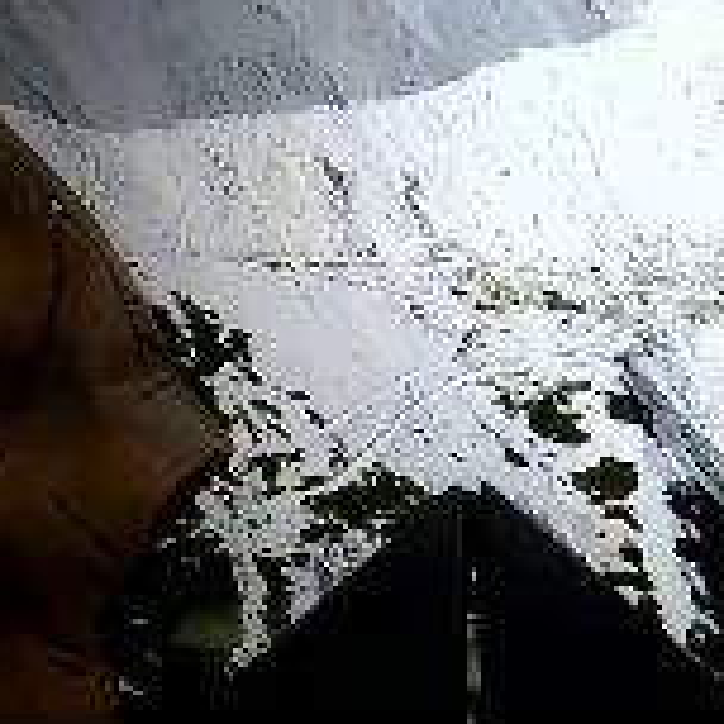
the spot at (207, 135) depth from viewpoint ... 422 millimetres
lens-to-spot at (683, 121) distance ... 377 millimetres
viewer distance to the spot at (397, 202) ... 405 millimetres
